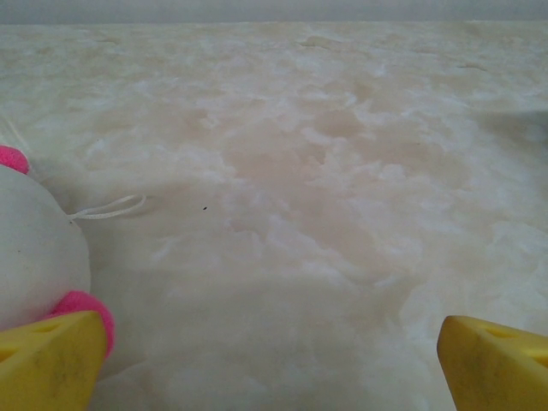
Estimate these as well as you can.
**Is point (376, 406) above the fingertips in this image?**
no

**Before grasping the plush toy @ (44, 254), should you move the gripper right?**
no

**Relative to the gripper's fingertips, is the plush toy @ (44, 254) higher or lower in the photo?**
higher

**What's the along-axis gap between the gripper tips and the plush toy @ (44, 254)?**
around 26 mm

